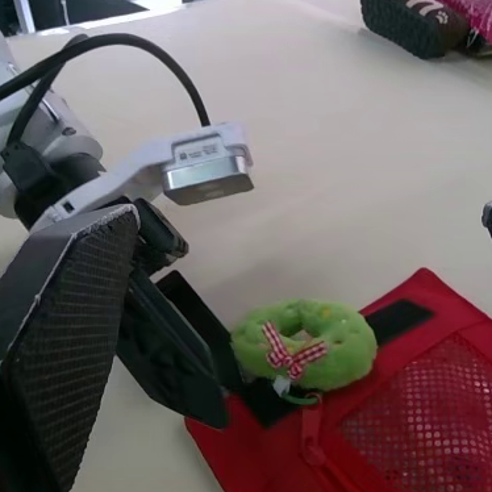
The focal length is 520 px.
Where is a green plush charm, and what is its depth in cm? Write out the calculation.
Location: (309, 344)
Endpoints: (231, 335), (375, 352)
Size in the image = sqrt((375 - 231)^2 + (352 - 335)^2) = 145 px
Real size: about 7.5 cm
Depth = focal length * real size / size in the image = 520 * 7.5 / 145 = 26.9 cm
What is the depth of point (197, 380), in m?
0.208
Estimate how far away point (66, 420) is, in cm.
6.8
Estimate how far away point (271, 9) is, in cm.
78.8
